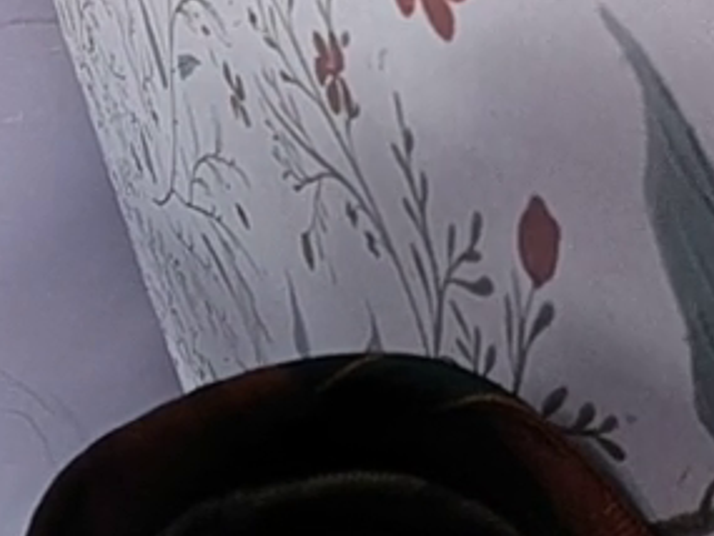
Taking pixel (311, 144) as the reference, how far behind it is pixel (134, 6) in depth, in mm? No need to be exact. 118
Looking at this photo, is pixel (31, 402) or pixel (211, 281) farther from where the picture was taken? pixel (31, 402)
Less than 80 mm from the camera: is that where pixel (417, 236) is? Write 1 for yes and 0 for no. 0
